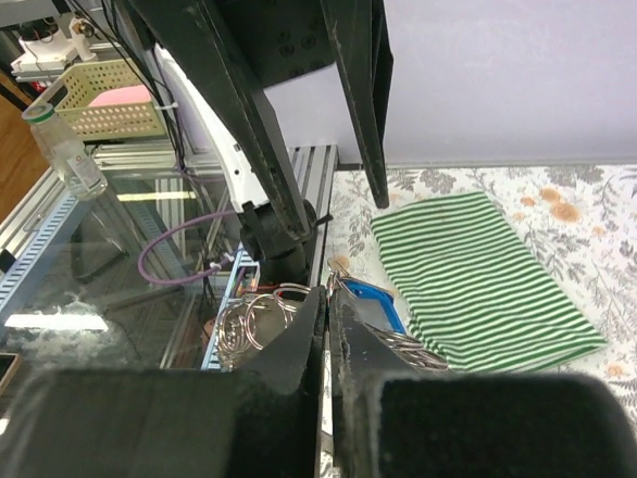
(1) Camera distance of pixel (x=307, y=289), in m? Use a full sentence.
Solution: Pixel (x=307, y=289) appears at a camera distance of 0.58 m.
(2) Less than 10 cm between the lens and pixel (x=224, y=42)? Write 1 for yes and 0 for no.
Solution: 0
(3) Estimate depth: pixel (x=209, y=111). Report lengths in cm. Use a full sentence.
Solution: The z-distance from the camera to pixel (x=209, y=111) is 46 cm.
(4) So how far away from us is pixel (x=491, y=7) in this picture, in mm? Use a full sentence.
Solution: In this image, the depth of pixel (x=491, y=7) is roughly 598 mm.
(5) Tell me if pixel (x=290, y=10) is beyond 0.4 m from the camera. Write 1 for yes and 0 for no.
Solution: 0
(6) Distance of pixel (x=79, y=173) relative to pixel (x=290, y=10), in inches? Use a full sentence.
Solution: The real-world distance between pixel (x=290, y=10) and pixel (x=79, y=173) is approximately 28 in.
